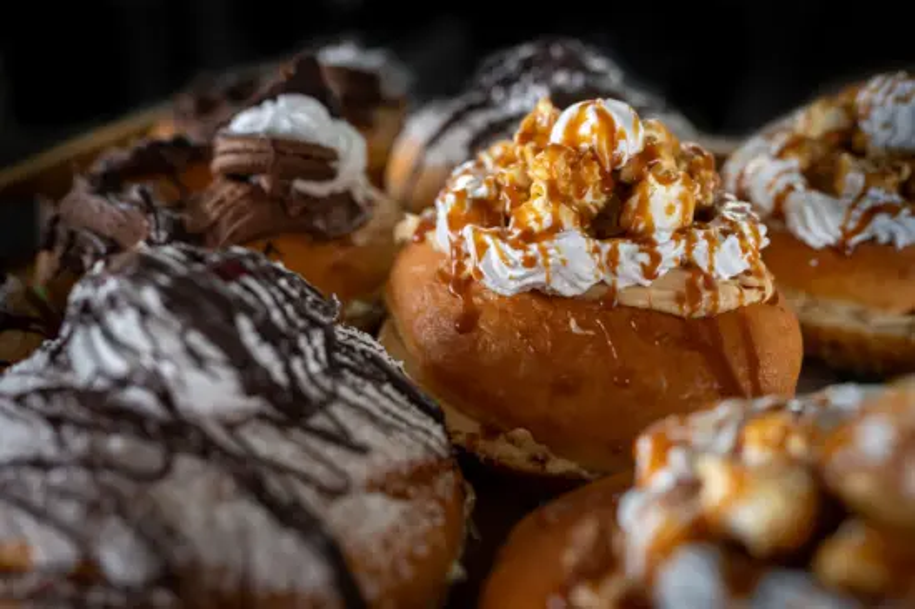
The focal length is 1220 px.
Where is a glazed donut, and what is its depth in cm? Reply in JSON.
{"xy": [584, 293], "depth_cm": 29.2}
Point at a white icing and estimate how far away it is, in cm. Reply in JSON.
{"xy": [591, 253], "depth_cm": 28.7}
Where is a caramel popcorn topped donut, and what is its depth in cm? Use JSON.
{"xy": [601, 215], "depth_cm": 30.1}
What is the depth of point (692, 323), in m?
0.293
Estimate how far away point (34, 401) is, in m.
0.244
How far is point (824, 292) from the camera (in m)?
0.352
